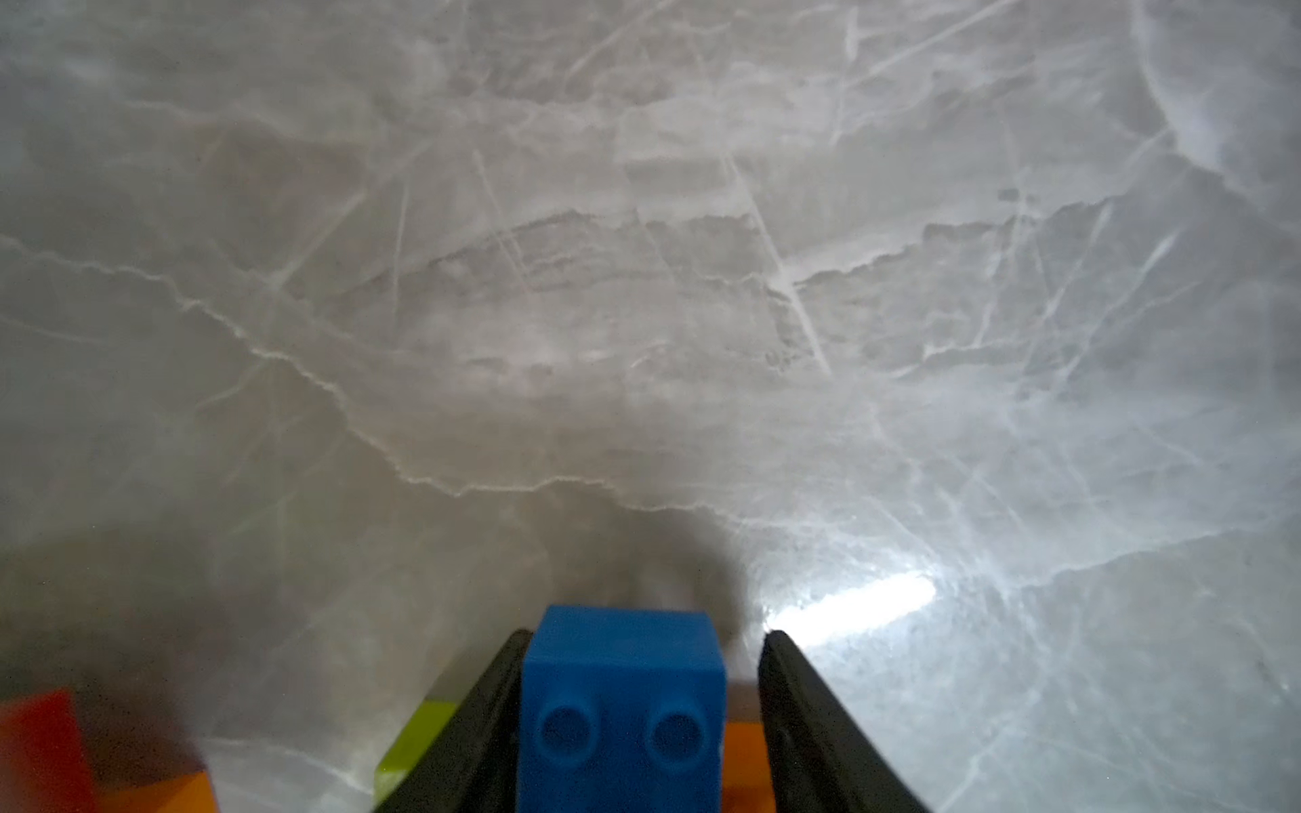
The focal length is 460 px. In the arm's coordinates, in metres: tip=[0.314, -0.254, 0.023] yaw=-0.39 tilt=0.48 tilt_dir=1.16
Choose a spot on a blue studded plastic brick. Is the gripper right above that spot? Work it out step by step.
Blue studded plastic brick: at (624, 676)
Going straight down, the gripper lands at: (648, 659)
Offset right in the picture ≈ -0.005 m
Offset up in the picture ≈ 0.011 m (as if seen from straight overhead; perspective puts the point's pixel below the landing spot)
Picture right, in the arm's axes = (cos(yaw), sin(yaw)) = (cos(-0.39), sin(-0.39)) = (0.925, -0.380)
Picture up, in the arm's axes = (-sin(yaw), cos(yaw)) = (0.380, 0.925)
Move = offset right × picture right + offset up × picture up = -0.005 × (0.925, -0.380) + 0.011 × (0.380, 0.925) = (0.000, 0.012) m
New position = tip + move = (0.314, -0.254) + (0.000, 0.012) = (0.314, -0.242) m
Distance to move = √(0.000² + 0.012²) = 0.012 m
Lined up (within 0.02 m)? 0.012 < 0.02, so yes
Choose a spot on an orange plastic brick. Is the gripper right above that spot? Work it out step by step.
Orange plastic brick: at (742, 761)
Going straight down, the gripper lands at: (648, 659)
Offset right in the picture ≈ 0.020 m
Offset up in the picture ≈ -0.023 m
Picture right, in the arm's axes = (cos(yaw), sin(yaw)) = (cos(-0.39), sin(-0.39)) = (0.925, -0.380)
Picture up, in the arm's axes = (-sin(yaw), cos(yaw)) = (0.380, 0.925)
Move = offset right × picture right + offset up × picture up = 0.020 × (0.925, -0.380) + (-0.023) × (0.380, 0.925) = (0.010, -0.029) m
New position = tip + move = (0.314, -0.254) + (0.010, -0.029) = (0.324, -0.283) m
Distance to move = √(0.010² + (-0.029)²) = 0.031 m
Lined up (within 0.02 m)? 0.031 ≥ 0.02, so no
